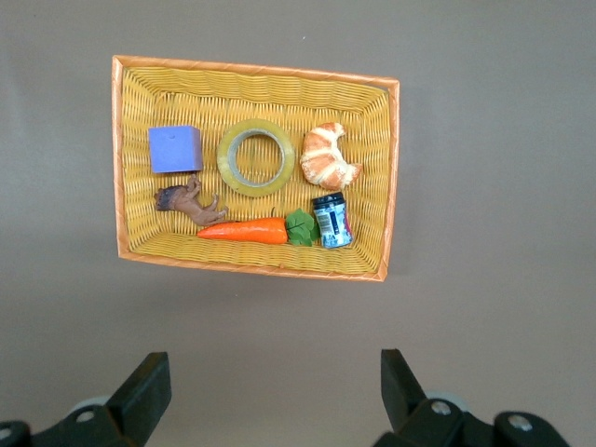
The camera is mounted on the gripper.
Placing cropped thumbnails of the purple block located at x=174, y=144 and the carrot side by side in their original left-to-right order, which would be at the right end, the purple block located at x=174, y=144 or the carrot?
The carrot
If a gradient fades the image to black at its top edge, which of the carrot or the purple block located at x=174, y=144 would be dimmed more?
The purple block
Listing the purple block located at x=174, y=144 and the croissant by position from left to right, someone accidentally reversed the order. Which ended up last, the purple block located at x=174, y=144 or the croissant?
The purple block
